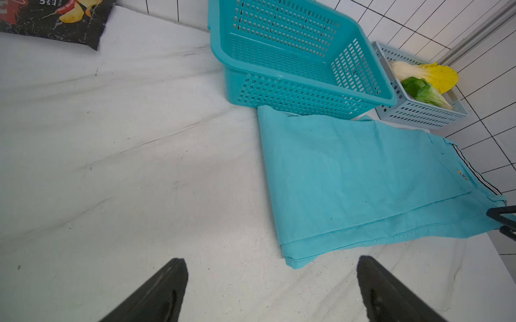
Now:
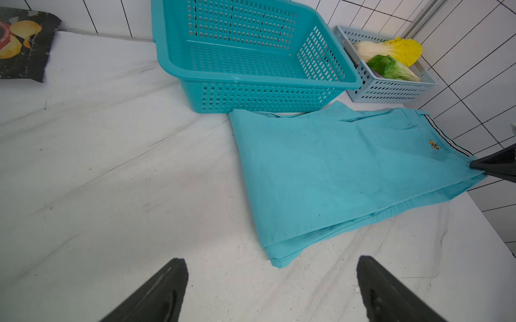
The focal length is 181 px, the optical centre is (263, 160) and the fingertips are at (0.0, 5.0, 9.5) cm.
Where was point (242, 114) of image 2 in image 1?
[268, 112]
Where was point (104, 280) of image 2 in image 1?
[129, 247]
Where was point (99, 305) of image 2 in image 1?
[122, 270]
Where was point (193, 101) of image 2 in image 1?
[231, 91]
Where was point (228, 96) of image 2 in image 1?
[266, 92]
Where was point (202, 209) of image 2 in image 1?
[226, 197]
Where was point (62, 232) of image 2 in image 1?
[98, 193]
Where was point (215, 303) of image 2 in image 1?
[228, 290]
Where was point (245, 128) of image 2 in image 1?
[270, 125]
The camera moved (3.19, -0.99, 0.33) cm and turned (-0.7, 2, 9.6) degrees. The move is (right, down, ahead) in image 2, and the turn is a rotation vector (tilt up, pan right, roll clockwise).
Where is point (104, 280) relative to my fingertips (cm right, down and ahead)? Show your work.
In image 1: (129, 247)
Lens distortion: small
With the camera's turn undone = (129, 247) rotated by (0.7, -2, -9.6) degrees = (137, 268)
Parallax in x = 137 - 104 = 33 px
Pixels from centre = 137 - 263 = -126 px
Depth = (focal length × move right - pixels from centre × move ahead) / parallax = (181 × 3.19 - (-126) × 0.33) / 33 = (577.39 - (-41.58)) / 33 = 618.97 / 33 = 18.8 cm
Right of the camera ≈ -16.6 cm
Down from the camera ≈ 11.7 cm
Offset = (right, down, depth) - fingertips = (-16.6, 11.7, 18.8) - (0.0, 5.0, 9.5) = (-16.6, 6.7, 9.3) cm
Between the fingers? no
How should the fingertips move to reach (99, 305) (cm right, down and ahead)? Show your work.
In image 1: (122, 270)
Lens distortion: small
With the camera's turn undone = (122, 270) rotated by (0.7, -2, -9.6) degrees = (134, 293)
Parallax in x = 134 - 99 = 35 px
Pixels from centre = 134 - 263 = -129 px
Depth = (focal length × move right - pixels from centre × move ahead) / parallax = (181 × 3.19 - (-129) × 0.33) / 35 = (577.39 - (-42.57)) / 35 = 619.96 / 35 = 17.7 cm
Right of the camera ≈ -16.1 cm
Down from the camera ≈ 13.3 cm
Offset = (right, down, depth) - fingertips = (-16.1, 13.3, 17.7) - (0.0, 5.0, 9.5) = (-16.1, 8.3, 8.2) cm
Between the fingers? no
